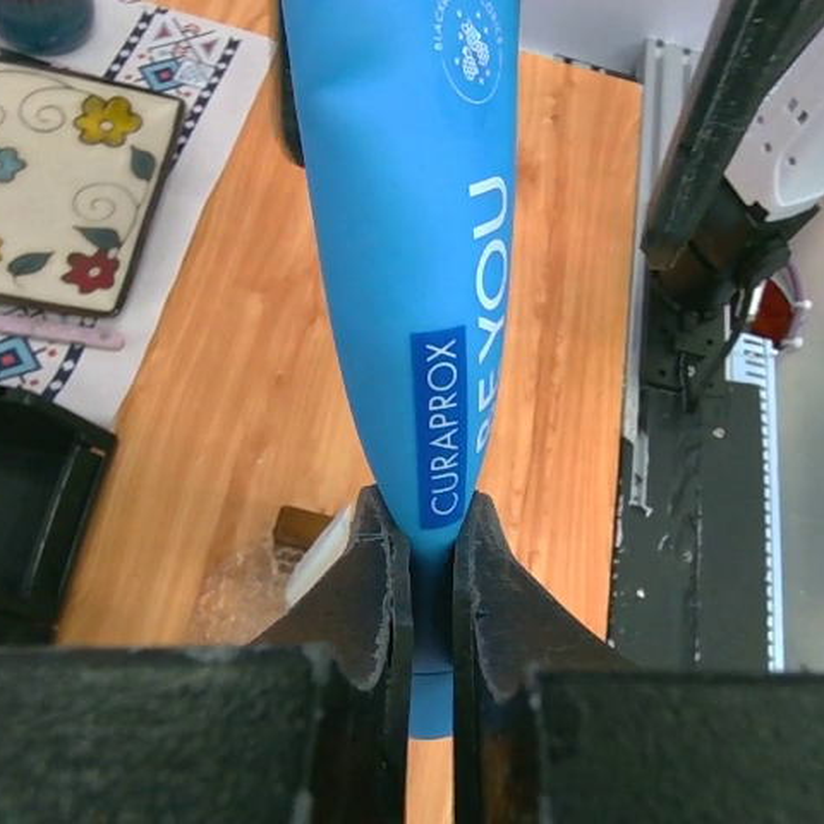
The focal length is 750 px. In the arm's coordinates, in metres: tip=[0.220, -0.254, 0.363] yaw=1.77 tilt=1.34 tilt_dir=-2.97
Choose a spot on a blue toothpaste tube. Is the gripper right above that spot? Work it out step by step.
Blue toothpaste tube: at (414, 258)
Where the gripper would land: (435, 505)
Offset right in the image ≈ -0.012 m
Offset up in the image ≈ 0.008 m
Image right, in the arm's axes = (cos(yaw), sin(yaw)) = (cos(1.77), sin(1.77)) = (-0.198, 0.980)
Image up, in the arm's axes = (-sin(yaw), cos(yaw)) = (-0.980, -0.198)
Move = offset right × image right + offset up × image up = -0.012 × (-0.198, 0.980) + 0.008 × (-0.980, -0.198) = (-0.005, -0.013) m
Target = tip + move = (0.220, -0.254) + (-0.005, -0.013) = (0.215, -0.267) m
Distance to move = √((-0.005)² + (-0.013)²) = 0.014 m
Lined up (within 0.02 m)? 0.014 < 0.02, so yes
